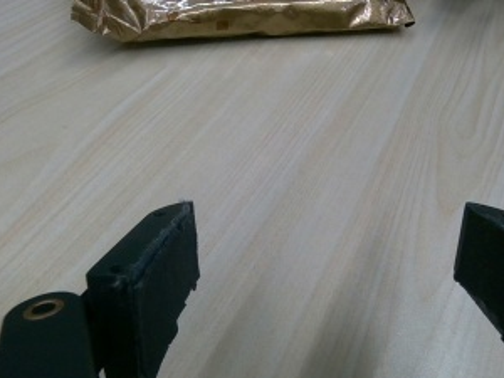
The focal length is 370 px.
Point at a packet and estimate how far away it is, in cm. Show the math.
Pixel: (242, 17)
Opposite edges: (76, 21), (414, 21)
Size in the image = 414 − 76 = 338 px
Physical size ≈ 19.2 cm
Depth = focal length × physical size / size in the image = 370 × 19.2 / 338 = 21.0 cm
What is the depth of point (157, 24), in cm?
19.0
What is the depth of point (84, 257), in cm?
13.4
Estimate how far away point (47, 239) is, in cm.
13.7
